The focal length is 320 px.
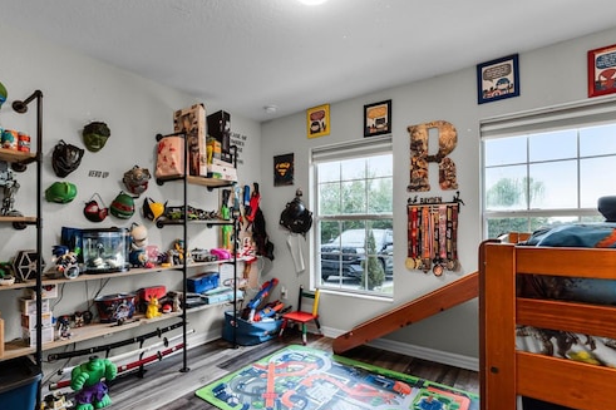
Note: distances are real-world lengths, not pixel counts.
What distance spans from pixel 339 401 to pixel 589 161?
2.58 meters

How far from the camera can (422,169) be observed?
3.14 m

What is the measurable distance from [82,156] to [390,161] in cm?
282

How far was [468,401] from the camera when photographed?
7.43 ft

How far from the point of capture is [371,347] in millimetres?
3249

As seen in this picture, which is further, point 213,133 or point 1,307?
point 213,133

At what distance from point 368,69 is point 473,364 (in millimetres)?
2698

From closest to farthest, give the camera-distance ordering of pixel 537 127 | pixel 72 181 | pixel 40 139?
1. pixel 40 139
2. pixel 72 181
3. pixel 537 127

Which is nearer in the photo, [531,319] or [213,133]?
[531,319]

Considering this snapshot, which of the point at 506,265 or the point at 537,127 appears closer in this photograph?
the point at 506,265

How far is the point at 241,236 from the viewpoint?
377cm

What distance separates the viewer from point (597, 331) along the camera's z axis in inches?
36.4

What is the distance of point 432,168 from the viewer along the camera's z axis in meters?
3.12

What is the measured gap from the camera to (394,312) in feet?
9.23

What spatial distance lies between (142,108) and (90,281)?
1.58 meters

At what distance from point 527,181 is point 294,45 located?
2186mm

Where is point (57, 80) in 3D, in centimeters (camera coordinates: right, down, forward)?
(-187, -92, 221)

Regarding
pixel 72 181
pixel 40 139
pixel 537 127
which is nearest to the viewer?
pixel 40 139

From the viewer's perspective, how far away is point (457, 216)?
2970 mm

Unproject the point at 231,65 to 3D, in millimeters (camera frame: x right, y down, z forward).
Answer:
(-664, -1164, 2690)

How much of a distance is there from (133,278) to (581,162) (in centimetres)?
373

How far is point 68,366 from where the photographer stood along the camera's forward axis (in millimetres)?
2108

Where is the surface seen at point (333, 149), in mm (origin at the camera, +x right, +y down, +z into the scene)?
(254, -612, 3701)
